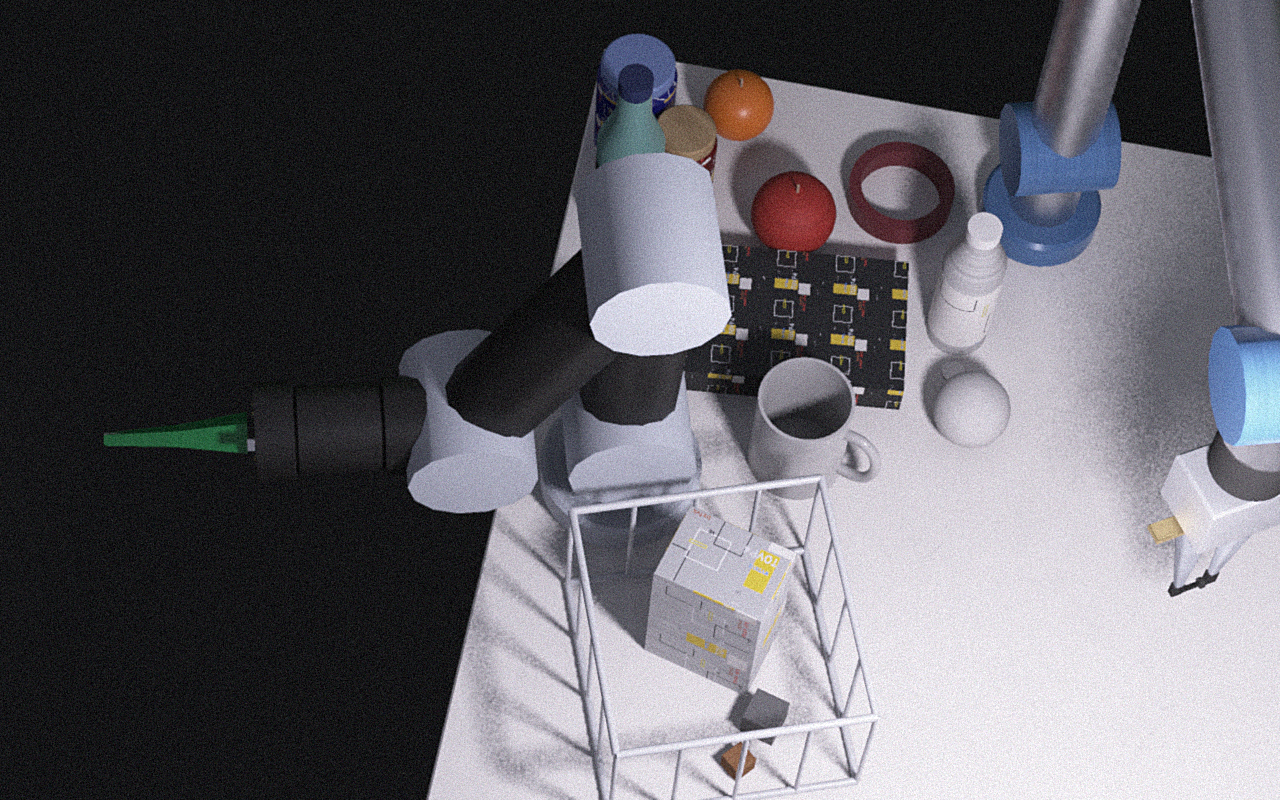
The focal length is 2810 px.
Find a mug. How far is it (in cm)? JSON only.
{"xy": [806, 428], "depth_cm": 248.0}
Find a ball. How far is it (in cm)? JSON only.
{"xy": [971, 409], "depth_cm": 242.9}
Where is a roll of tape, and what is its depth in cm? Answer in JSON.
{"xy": [910, 160], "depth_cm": 261.7}
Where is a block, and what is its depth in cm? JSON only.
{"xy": [733, 761], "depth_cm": 230.5}
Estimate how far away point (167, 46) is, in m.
3.59
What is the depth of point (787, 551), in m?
2.26
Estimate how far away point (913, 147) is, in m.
2.61
